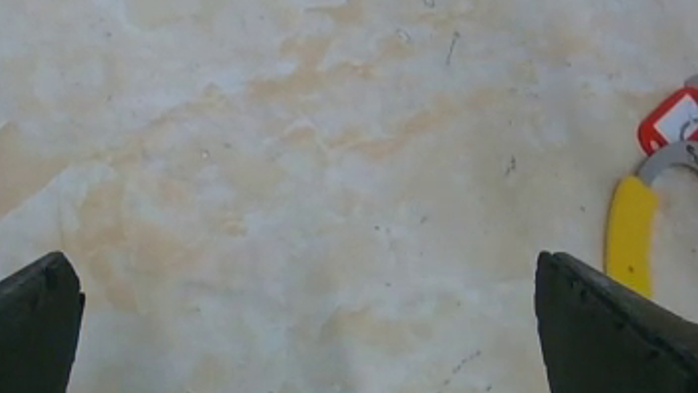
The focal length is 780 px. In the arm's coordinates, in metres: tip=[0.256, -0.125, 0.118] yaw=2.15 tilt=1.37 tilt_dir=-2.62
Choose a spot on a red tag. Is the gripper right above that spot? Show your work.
Red tag: pixel (683, 118)
Going straight down, the gripper lands at: (218, 391)
Gap right in the image ≈ 0.201 m
Gap up in the image ≈ 0.132 m
Image right, in the arm's axes = (cos(yaw), sin(yaw)) = (cos(2.15), sin(2.15)) = (-0.547, 0.837)
Image up, in the arm's axes = (-sin(yaw), cos(yaw)) = (-0.837, -0.547)
Move = gap right · image right + gap up · image up = 0.201 · (-0.547, 0.837) + 0.132 · (-0.837, -0.547) = (-0.220, 0.096) m
Goal = tip + move = (0.256, -0.125) + (-0.220, 0.096) = (0.036, -0.029) m
Distance to move = √((-0.220)² + 0.096²) = 0.240 m
Lined up (within 0.02 m)? 0.240 ≥ 0.02, so no
